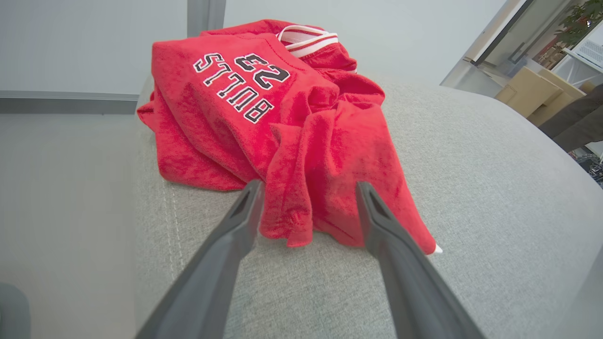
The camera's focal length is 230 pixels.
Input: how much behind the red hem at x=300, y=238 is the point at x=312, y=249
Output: 0.032 metres.
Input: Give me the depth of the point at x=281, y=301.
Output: 0.148 metres.
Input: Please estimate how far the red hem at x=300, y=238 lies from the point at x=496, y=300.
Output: 0.194 metres.
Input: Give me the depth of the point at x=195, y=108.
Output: 0.161 metres.
